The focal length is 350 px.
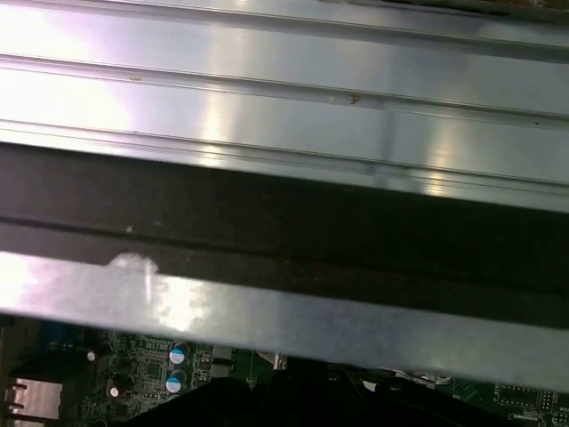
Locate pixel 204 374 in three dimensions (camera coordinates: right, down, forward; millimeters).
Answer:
(-43, 84, 189)

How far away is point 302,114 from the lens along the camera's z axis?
217mm

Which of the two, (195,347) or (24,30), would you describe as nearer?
(195,347)

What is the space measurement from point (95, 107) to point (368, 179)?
175mm

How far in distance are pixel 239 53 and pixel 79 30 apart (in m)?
0.099

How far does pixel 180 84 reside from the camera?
21.7 centimetres

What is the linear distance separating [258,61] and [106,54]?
9.4 centimetres

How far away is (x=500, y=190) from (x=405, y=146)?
2.53 inches

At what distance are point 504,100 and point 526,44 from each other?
0.036 meters

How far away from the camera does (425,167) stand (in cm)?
21.6

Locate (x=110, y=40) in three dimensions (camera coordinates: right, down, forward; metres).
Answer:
(-0.107, -0.109, 0.214)

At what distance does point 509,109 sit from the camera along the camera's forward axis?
8.40 inches

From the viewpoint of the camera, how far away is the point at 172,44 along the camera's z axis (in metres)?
0.215

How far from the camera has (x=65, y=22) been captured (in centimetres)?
21.3

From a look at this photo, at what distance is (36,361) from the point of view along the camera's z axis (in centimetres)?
17.5

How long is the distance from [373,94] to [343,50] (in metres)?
0.033

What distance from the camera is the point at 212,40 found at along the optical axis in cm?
21.5

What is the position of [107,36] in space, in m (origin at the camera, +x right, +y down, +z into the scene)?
(-0.109, -0.111, 0.214)

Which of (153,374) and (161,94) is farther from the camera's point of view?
(161,94)

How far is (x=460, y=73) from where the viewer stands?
0.214m

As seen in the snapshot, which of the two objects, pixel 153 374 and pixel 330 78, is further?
pixel 330 78
